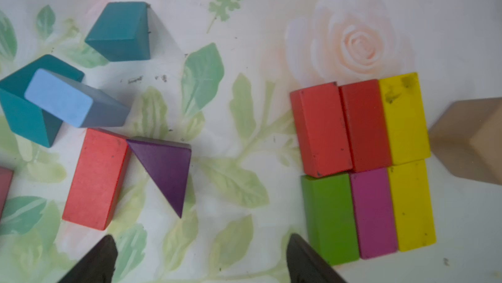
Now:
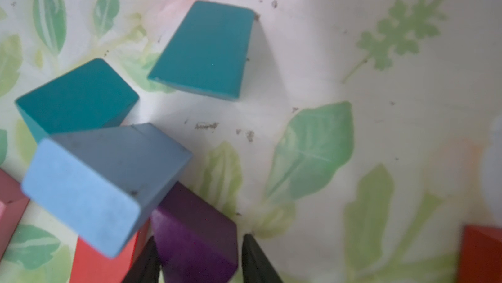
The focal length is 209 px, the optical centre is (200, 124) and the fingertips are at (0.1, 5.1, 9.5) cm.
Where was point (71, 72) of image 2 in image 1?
[30, 64]
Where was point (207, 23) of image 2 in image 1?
[117, 13]
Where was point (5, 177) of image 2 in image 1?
out of view
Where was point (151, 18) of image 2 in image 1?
[80, 19]
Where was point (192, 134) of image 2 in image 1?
[127, 88]
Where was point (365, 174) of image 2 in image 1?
[234, 81]
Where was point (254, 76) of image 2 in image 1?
[156, 42]
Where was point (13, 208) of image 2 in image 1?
[1, 181]
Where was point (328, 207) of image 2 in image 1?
[220, 107]
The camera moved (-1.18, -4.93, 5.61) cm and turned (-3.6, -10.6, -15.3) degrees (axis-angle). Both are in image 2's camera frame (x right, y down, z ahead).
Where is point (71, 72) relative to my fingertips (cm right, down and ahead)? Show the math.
Match in image 1: (30, 64)
Lens distortion: small
With the camera's turn undone = (30, 64) rotated by (3.6, 10.6, 15.3) degrees = (103, 23)
Disparity in y = 23 − 72 = -49 px
Pixels from centre = 23 − 124 = -101 px
Depth = (focal length × move down − pixels from centre × move ahead) / disparity = (209 × (-4.93) − (-101) × 5.61) / (-49) = (-1030.37 − (-566.61)) / (-49) = -463.76 / (-49) = 9.5 cm
Right of the camera ≈ -5.8 cm
Down from the camera ≈ -2.2 cm
Offset = (right, down, depth) − fingertips = (-5.8, -2.2, 9.5) − (0.1, 5.1, 9.5) = (-5.9, -7.3, 0.0) cm
Between the fingers? no
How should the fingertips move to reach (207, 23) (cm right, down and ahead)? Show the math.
Match in image 1: (117, 13)
Lens distortion: small, but non-square pixels can throw off triangulation
Estimated depth ≈ 8.8 cm
Right of the camera ≈ 0.3 cm
Down from the camera ≈ -3.9 cm
Offset = (right, down, depth) − fingertips = (0.3, -3.9, 8.8) − (0.1, 5.1, 9.5) = (0.2, -9.0, -0.7) cm
Between the fingers? no
